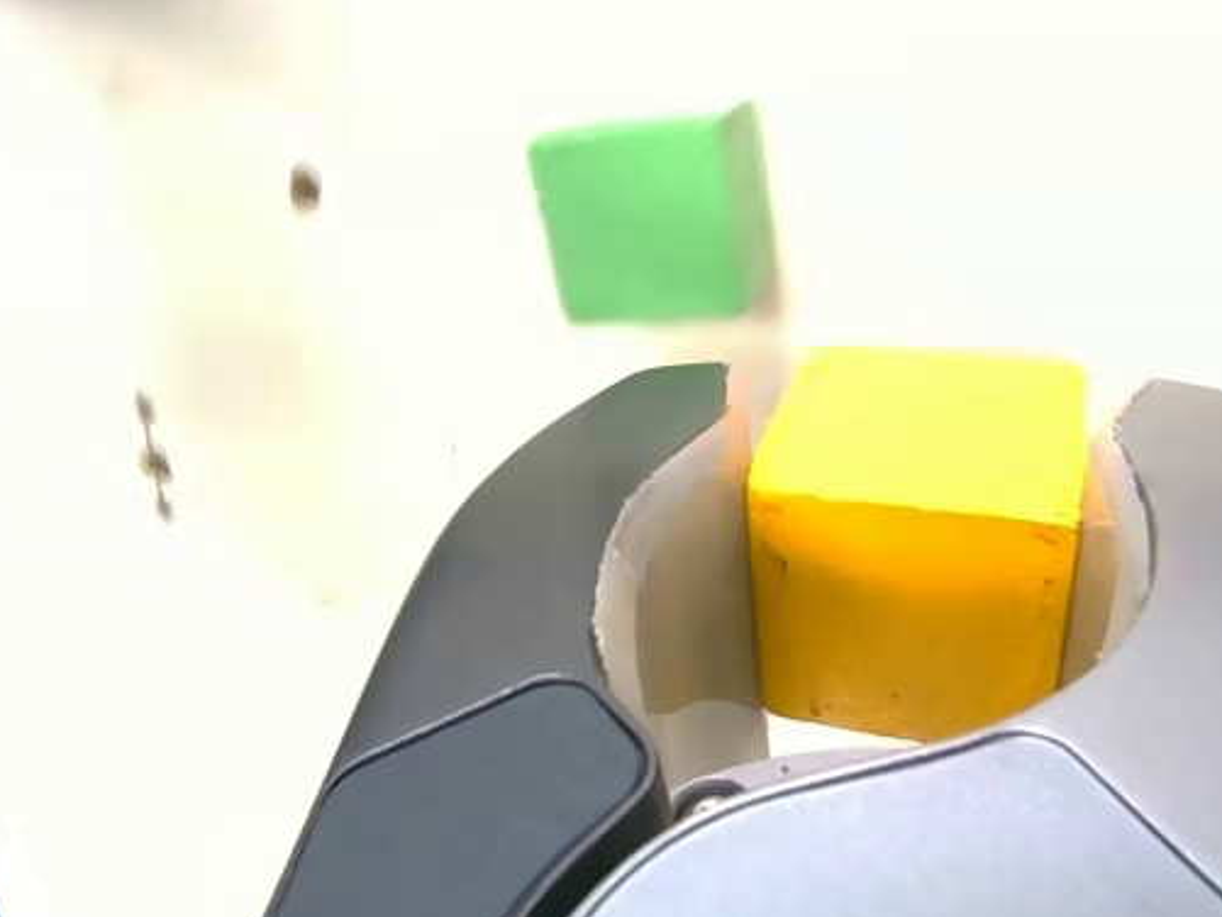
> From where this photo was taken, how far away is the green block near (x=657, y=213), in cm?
~19.1 cm
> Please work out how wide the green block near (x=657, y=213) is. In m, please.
~0.051 m
